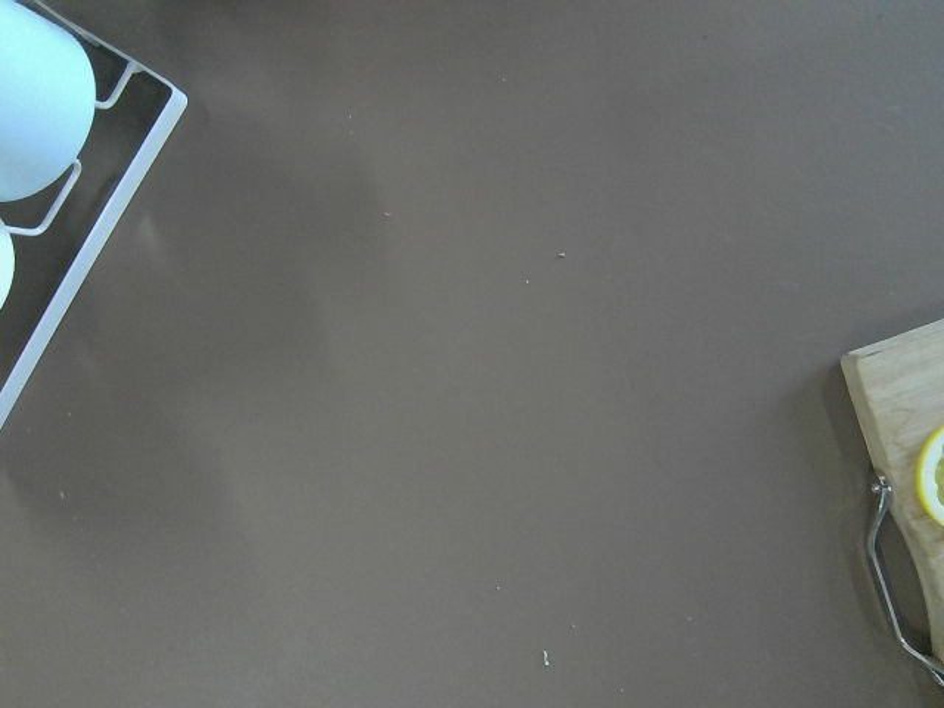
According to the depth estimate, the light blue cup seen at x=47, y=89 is 24.8 cm from the camera.
